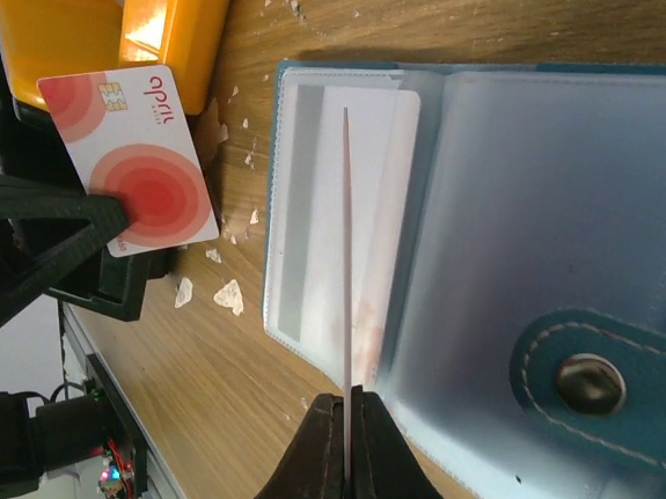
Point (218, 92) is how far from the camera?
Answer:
Depth: 8.9 inches.
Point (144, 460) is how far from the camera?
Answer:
Depth: 15.5 inches.
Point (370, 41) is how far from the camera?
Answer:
Depth: 5.5 inches.
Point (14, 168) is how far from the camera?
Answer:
Depth: 12.8 inches.
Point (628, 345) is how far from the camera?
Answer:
Depth: 2.5 inches.
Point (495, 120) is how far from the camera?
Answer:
Depth: 3.8 inches.
